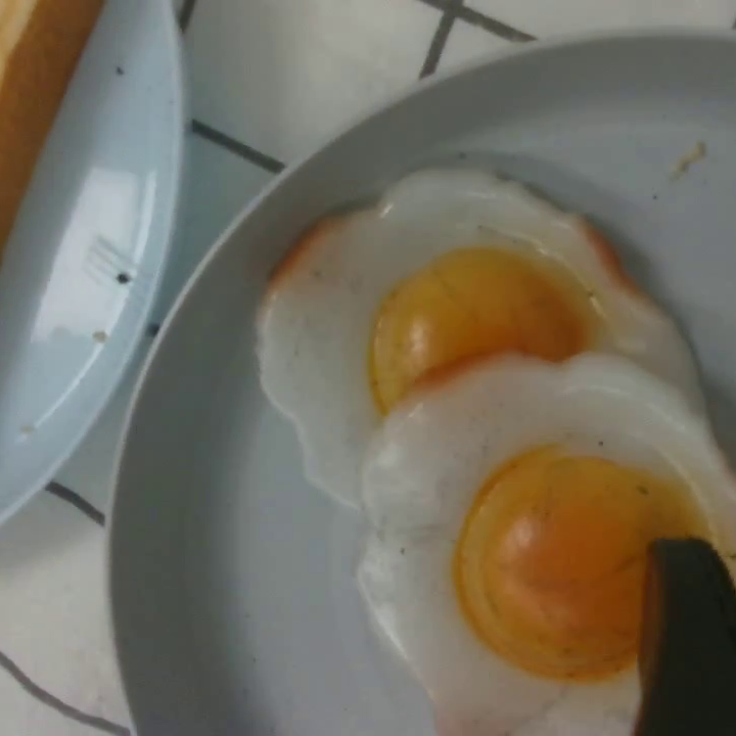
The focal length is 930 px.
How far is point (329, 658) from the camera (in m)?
0.186
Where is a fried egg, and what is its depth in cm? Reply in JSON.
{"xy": [460, 274], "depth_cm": 16.7}
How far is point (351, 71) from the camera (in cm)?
17.7
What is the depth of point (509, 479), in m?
0.158
